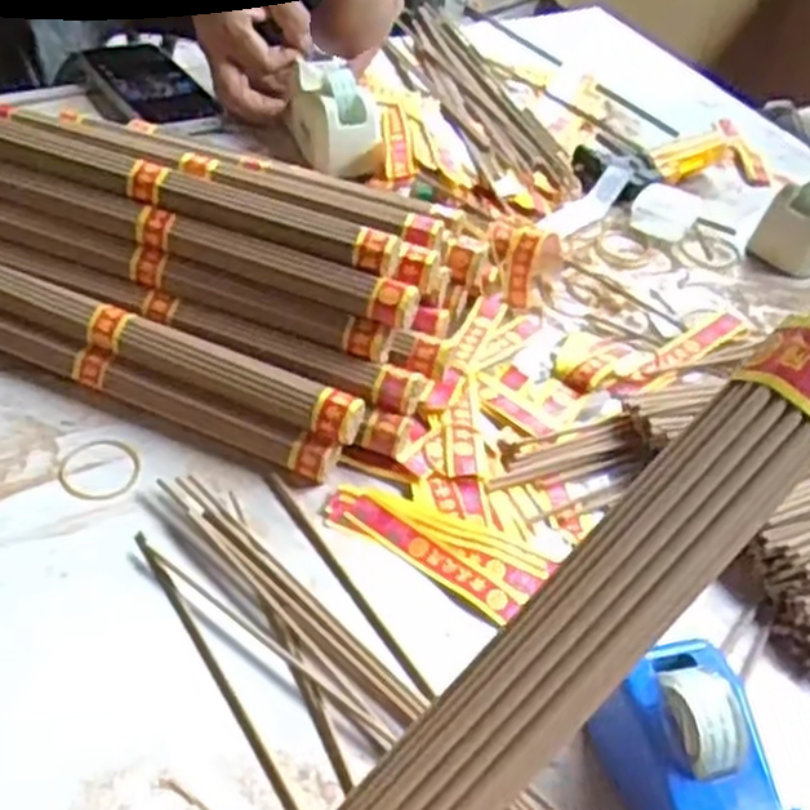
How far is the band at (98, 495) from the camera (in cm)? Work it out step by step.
Opposite edges: (54, 469), (142, 469)
Physical size ≈ 4.9 cm
Size in pixels = 142 - 54 = 88 px
Focal length ≈ 1020 px
Distance = focal length · physical size / size in pixels = 1020 · 4.9 / 88 = 56.8 cm
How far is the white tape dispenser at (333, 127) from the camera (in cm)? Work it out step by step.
Opposite edges: (333, 60), (333, 176)
Physical size ≈ 9.4 cm
Size in pixels = 176 - 60 = 116 px
Distance = focal length · physical size / size in pixels = 1020 · 9.4 / 116 = 82.7 cm
